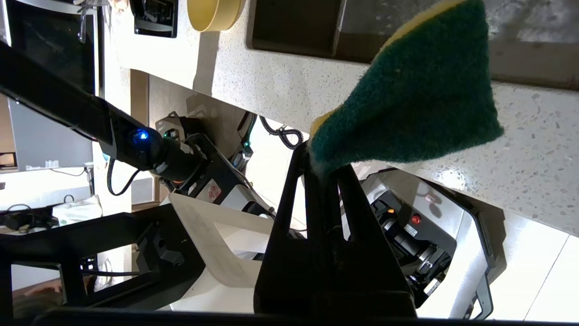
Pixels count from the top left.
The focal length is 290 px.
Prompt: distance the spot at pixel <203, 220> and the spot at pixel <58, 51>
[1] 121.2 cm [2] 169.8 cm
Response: 1

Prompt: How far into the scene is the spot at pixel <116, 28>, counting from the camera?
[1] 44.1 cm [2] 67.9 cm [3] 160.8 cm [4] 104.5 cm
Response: 4

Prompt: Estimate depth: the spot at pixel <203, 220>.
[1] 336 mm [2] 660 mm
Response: 1

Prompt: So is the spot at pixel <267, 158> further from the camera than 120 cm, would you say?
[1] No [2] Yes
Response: 2

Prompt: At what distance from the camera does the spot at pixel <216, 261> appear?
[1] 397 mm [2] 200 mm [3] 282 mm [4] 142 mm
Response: 3

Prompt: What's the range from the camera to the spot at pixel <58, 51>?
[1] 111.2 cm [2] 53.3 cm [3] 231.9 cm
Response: 1

